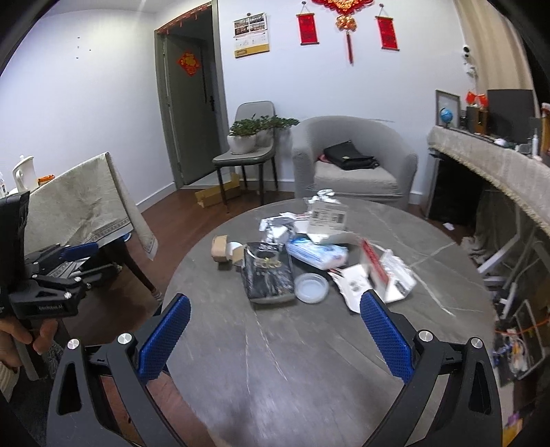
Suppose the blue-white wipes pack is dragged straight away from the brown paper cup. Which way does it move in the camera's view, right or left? Right.
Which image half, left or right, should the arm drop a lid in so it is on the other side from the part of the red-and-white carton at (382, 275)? Left.
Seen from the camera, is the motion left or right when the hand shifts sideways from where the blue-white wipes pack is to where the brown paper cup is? Left.
